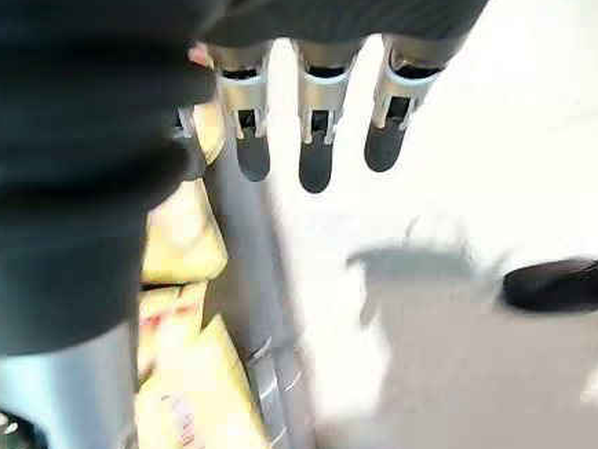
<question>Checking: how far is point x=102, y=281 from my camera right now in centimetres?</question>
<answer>I'd say 6.3 cm.</answer>
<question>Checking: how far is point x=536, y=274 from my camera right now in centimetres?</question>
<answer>I'd say 55.2 cm.</answer>
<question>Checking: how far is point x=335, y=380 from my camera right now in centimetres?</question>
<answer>I'd say 64.2 cm.</answer>
